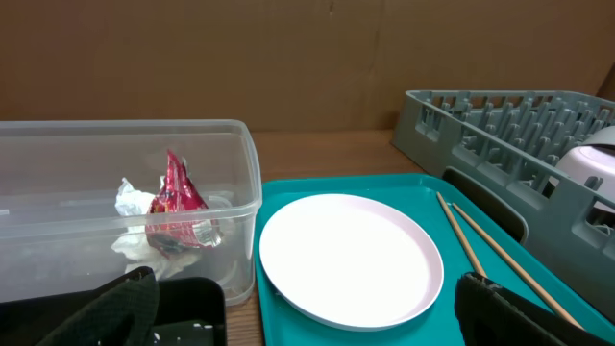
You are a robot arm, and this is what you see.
how far away is the chopstick at pixel (520,270) from the camera in this shot
(in cm) Answer in JSON. -> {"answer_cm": 33.6}
How far do the fingertips need to slide left or right to match up with the chopstick at pixel (520,270), in cm? Answer in JSON. Count right as positive. -> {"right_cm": 23.1}
